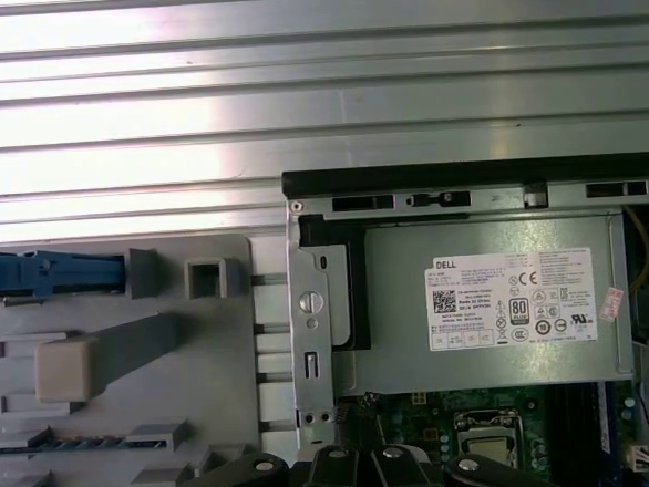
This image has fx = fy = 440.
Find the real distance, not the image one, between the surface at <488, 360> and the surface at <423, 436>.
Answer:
Somewhere around 161 millimeters.
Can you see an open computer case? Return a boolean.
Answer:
True
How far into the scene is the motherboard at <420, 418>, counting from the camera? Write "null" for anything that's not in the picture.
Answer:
The motherboard at <420, 418> sits about 331 millimeters away.
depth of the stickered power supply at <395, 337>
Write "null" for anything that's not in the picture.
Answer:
That's 198 millimeters.
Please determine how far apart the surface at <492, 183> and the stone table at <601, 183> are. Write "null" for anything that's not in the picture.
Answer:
null
